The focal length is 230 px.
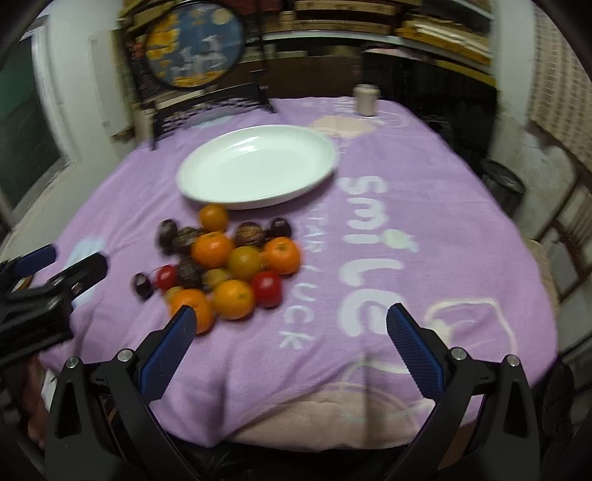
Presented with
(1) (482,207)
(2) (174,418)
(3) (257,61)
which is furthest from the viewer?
(3) (257,61)

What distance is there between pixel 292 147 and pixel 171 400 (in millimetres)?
419

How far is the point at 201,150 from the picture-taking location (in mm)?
379

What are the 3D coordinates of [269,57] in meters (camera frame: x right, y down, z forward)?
(-0.142, -1.093, 1.021)

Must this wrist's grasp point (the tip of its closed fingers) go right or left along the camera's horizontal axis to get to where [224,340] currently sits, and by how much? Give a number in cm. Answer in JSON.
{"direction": "left", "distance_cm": 6.1}

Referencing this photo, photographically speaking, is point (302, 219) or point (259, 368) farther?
point (302, 219)

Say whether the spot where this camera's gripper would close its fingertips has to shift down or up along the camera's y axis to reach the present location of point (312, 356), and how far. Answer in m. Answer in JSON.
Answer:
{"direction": "down", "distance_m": 0.055}

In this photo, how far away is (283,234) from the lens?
241mm

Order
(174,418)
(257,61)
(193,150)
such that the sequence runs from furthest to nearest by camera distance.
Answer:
(257,61) > (193,150) > (174,418)

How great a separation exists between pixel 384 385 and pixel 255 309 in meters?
0.130

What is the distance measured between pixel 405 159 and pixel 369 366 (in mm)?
358

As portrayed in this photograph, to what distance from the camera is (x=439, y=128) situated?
104.3 centimetres

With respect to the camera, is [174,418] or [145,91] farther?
[145,91]

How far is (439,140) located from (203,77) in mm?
657

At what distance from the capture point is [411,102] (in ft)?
6.317

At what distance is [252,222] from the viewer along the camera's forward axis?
0.826 ft

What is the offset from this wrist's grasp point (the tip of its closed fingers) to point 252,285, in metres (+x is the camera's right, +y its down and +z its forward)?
(-0.036, 0.002, 0.065)

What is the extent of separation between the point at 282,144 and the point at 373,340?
1.224 ft

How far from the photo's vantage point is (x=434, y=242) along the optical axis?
0.233m

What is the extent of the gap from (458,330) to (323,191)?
9.65 inches

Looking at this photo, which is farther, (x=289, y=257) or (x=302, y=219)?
(x=302, y=219)

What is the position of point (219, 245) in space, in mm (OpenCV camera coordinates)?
(-73, 4, 218)

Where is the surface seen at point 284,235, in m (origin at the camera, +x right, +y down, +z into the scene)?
(-0.009, -0.007, 0.241)

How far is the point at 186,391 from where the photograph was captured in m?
0.143

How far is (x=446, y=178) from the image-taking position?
316mm

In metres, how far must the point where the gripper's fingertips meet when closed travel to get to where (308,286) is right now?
0.086

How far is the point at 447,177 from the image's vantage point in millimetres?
318
